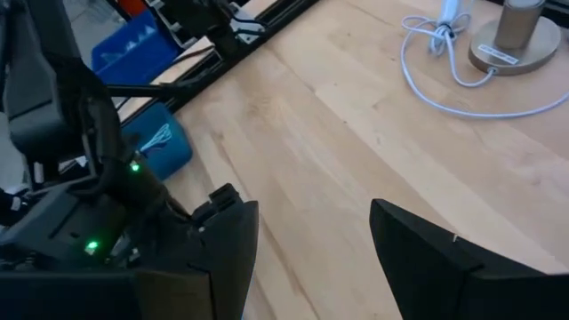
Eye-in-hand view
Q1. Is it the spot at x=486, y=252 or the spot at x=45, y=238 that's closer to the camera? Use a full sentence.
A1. In this photo, of the spot at x=486, y=252 and the spot at x=45, y=238, the one closer to the camera is the spot at x=486, y=252.

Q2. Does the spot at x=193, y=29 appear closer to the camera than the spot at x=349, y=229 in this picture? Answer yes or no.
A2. no

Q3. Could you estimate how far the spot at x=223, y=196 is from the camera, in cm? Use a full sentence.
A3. From the viewpoint of this photo, the spot at x=223, y=196 is 35.2 cm away.

